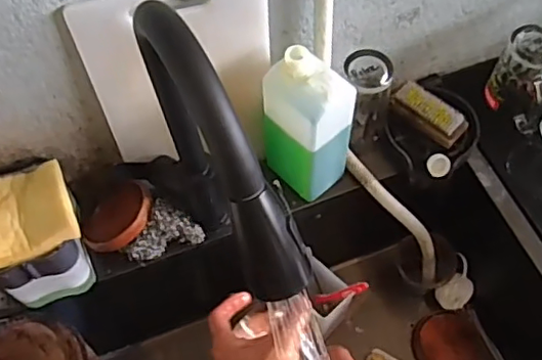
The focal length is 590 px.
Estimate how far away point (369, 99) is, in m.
0.728
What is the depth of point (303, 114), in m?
0.668
